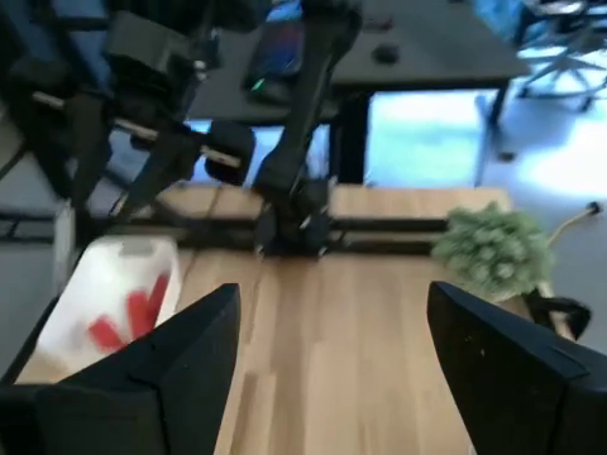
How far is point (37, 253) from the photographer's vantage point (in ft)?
6.372

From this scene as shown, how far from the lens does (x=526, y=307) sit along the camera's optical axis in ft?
1.988

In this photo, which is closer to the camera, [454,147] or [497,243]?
[497,243]

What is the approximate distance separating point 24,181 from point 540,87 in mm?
3443

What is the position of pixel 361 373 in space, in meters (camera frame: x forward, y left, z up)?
(0.545, -0.076, -0.194)

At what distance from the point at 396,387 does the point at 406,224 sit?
295 millimetres

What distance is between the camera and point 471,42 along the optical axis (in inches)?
39.62

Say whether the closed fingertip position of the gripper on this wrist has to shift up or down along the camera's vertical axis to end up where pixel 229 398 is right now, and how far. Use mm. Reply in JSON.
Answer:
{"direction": "down", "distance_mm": 202}

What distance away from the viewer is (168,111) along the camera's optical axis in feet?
1.006

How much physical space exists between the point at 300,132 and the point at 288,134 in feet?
0.054

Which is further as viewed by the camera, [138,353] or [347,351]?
[347,351]

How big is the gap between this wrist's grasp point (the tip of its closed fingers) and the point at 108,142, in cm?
27.8

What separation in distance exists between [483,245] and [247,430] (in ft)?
1.257

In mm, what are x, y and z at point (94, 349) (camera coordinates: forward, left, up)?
(541, 278, -162)

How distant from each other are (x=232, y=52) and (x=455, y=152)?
158.0 centimetres

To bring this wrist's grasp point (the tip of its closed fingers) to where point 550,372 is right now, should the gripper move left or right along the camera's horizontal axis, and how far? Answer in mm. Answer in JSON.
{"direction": "right", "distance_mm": 27}

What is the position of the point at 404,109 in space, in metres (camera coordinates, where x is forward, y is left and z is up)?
(2.743, -0.670, 0.788)

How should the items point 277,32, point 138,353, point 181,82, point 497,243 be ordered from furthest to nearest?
point 277,32, point 497,243, point 181,82, point 138,353

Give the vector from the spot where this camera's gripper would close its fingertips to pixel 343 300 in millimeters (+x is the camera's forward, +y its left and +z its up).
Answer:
(524, -51, -93)

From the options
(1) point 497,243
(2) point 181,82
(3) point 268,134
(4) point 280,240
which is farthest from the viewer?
(3) point 268,134

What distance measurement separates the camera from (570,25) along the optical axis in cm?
256.8

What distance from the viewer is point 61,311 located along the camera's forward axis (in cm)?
54.2

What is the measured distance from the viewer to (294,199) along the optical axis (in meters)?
0.613

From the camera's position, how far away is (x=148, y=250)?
64.5cm

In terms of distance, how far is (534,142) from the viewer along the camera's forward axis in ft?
7.902

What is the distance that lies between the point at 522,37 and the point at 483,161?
959 millimetres

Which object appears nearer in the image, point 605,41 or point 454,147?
point 454,147
